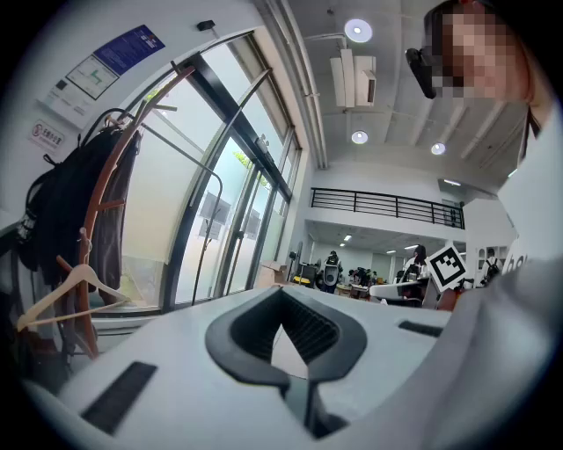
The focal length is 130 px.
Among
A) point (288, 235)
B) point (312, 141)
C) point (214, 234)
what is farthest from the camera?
point (312, 141)

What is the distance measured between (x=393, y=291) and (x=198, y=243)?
1692 millimetres

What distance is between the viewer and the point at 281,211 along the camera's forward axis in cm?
353.7

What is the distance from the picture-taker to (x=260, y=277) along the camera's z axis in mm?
2406

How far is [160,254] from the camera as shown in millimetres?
1008

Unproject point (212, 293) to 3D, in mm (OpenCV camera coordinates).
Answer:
(-969, 1080, 1661)

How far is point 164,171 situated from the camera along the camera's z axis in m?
0.96

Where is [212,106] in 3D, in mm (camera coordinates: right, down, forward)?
(-826, -1408, 1237)

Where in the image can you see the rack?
[94, 214]

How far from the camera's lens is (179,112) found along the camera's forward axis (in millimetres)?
927

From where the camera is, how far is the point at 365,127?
3885 mm

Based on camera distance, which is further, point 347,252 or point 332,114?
point 347,252

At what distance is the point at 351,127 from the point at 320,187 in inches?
106.17

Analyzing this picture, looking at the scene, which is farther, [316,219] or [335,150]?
[335,150]

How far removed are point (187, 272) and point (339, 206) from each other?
181.02 inches

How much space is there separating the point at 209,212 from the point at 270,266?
150.1 centimetres

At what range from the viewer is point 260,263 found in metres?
2.70

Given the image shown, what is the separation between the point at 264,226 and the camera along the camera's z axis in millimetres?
2671
